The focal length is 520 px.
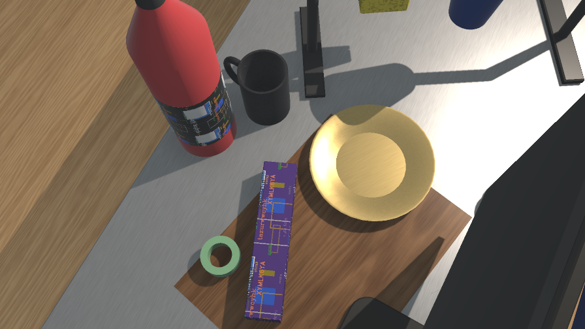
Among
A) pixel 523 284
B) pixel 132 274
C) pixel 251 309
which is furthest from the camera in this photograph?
pixel 132 274

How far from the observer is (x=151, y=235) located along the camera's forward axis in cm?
71.1

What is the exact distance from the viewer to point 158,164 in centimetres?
74.8

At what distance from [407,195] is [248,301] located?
0.255 metres

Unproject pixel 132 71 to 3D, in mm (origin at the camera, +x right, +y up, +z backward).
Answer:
(-466, 271, -1515)

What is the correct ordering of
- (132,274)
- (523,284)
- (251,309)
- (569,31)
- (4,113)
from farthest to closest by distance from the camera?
(4,113)
(569,31)
(132,274)
(251,309)
(523,284)

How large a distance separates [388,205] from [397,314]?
14.1cm

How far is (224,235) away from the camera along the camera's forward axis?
688 mm

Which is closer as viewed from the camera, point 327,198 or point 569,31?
point 327,198

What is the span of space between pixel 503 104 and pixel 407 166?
0.179 metres

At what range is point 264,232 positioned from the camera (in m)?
0.672

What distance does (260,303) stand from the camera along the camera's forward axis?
0.640 m

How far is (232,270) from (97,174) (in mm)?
858

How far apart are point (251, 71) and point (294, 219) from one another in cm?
21.6

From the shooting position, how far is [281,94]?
0.698 metres

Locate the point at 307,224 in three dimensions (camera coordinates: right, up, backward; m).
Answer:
(0.021, -0.082, -0.710)

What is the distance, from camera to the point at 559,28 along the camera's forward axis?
79.9cm

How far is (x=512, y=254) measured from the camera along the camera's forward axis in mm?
381

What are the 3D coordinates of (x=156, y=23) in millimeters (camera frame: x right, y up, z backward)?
(-130, 135, -499)

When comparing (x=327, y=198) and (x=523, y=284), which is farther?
(x=327, y=198)

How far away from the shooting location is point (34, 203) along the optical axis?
1.376m

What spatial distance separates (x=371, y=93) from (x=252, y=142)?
19.3cm

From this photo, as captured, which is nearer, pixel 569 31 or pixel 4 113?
pixel 569 31
